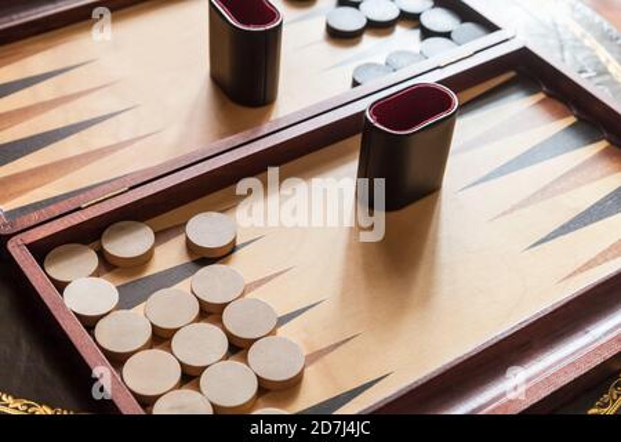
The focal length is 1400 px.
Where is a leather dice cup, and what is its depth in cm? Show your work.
Pixel: (407, 142)
Opposite edges: (380, 207), (431, 84)
Span in pixels = √((431 - 380)² + (207 - 84)²) = 133 px
Real span ≈ 10.8 cm
Depth = focal length × real span / span in pixels = 1400 × 10.8 / 133 = 113.7 cm
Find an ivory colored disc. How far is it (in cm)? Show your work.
Pixel: (182, 404)
Opposite edges: (155, 404), (210, 404)
Span in pixels = 210 - 155 = 55 px
Real span ≈ 4.0 cm
Depth = focal length × real span / span in pixels = 1400 × 4.0 / 55 = 101.8 cm
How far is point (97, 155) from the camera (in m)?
1.19
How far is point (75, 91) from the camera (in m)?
1.24
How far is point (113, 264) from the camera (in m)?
1.10
